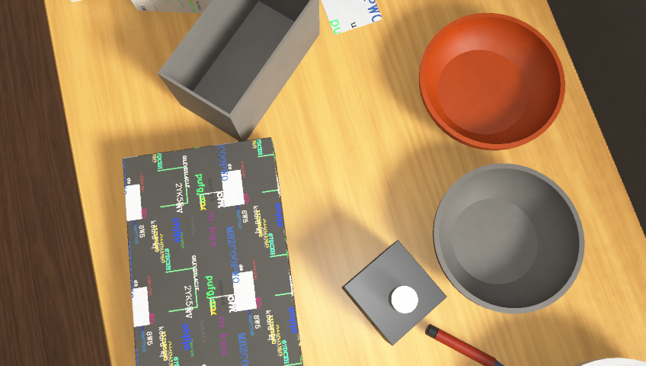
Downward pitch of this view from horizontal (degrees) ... 78
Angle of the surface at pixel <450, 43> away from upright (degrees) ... 40
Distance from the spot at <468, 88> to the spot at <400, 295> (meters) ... 0.23
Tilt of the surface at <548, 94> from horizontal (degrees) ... 58
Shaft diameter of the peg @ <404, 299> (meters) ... 0.02
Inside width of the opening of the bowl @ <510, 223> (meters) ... 0.12
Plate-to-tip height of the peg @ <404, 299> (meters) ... 0.02
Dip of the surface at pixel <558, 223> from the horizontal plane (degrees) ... 60
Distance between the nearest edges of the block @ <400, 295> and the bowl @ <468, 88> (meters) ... 0.11
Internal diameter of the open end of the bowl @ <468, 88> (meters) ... 0.13
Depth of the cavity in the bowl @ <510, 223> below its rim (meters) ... 0.04
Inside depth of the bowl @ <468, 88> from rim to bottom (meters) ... 0.03
